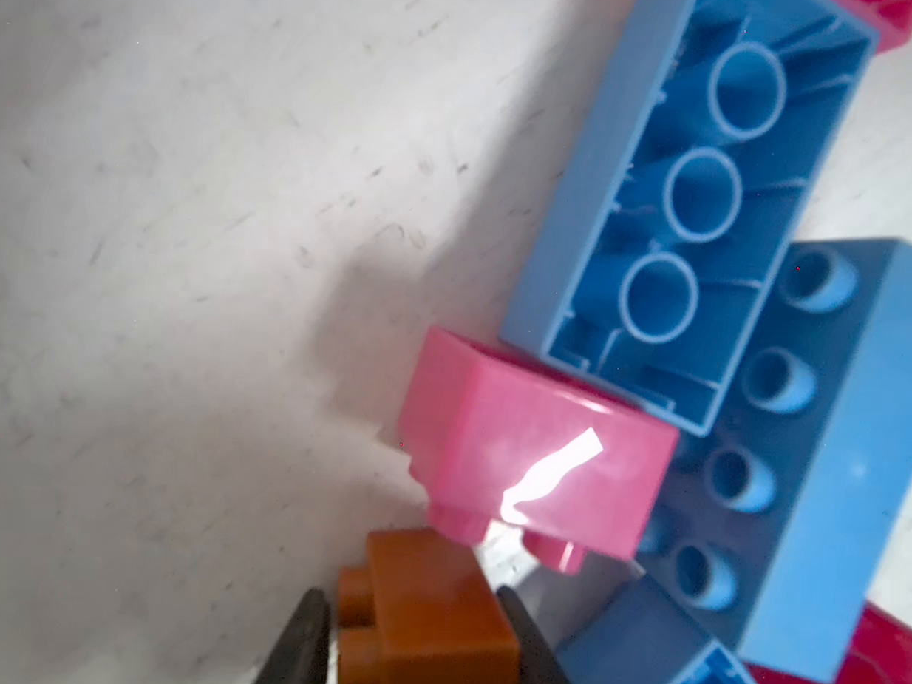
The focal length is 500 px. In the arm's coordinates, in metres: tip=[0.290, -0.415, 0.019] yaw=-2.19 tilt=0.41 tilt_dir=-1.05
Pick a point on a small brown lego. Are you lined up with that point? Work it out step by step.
Small brown lego: pixel (436, 669)
Where the gripper would land: (406, 609)
Offset right in the image ≈ 0.000 m
Offset up in the image ≈ 0.011 m, ignoring height (the point only appears below the landing spot because of the viewpoint)
Image right, in the arm's axes = (cos(yaw), sin(yaw)) = (cos(-2.19), sin(-2.19)) = (-0.580, -0.814)
Image up, in the arm's axes = (-sin(yaw), cos(yaw)) = (0.814, -0.580)
Move = offset right · image right + offset up · image up = 0.000 · (-0.580, -0.814) + 0.011 · (0.814, -0.580) = (0.009, -0.006) m
Goal = tip + move = (0.290, -0.415) + (0.009, -0.006) = (0.299, -0.421) m
Length of the move = √(0.009² + (-0.006)²) = 0.011 m
Lined up (within 0.02 m)? 0.011 < 0.02, so yes
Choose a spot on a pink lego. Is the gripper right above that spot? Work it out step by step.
Pink lego: pixel (536, 464)
Where the gripper would land: (406, 609)
Offset right in the image ≈ 0.013 m
Offset up in the image ≈ 0.036 m
Image right, in the arm's axes = (cos(yaw), sin(yaw)) = (cos(-2.19), sin(-2.19)) = (-0.580, -0.814)
Image up, in the arm's axes = (-sin(yaw), cos(yaw)) = (0.814, -0.580)
Move = offset right · image right + offset up · image up = 0.013 · (-0.580, -0.814) + 0.036 · (0.814, -0.580) = (0.022, -0.031) m
Goal = tip + move = (0.290, -0.415) + (0.022, -0.031) = (0.312, -0.446) m
Length of the move = √(0.022² + (-0.031)²) = 0.038 m
Lined up (within 0.02 m)? 0.038 ≥ 0.02, so no
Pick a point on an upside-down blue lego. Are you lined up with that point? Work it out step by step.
Upside-down blue lego: pixel (691, 186)
Where the gripper would land: (406, 609)
Offset right in the image ≈ 0.045 m
Offset up in the image ≈ 0.073 m
Image right, in the arm's axes = (cos(yaw), sin(yaw)) = (cos(-2.19), sin(-2.19)) = (-0.580, -0.814)
Image up, in the arm's axes = (-sin(yaw), cos(yaw)) = (0.814, -0.580)
Move = offset right · image right + offset up · image up = 0.045 · (-0.580, -0.814) + 0.073 · (0.814, -0.580) = (0.033, -0.079) m
Goal = tip + move = (0.290, -0.415) + (0.033, -0.079) = (0.323, -0.494) m
Length of the move = √(0.033² + (-0.079)²) = 0.086 m
Lined up (within 0.02 m)? 0.086 ≥ 0.02, so no
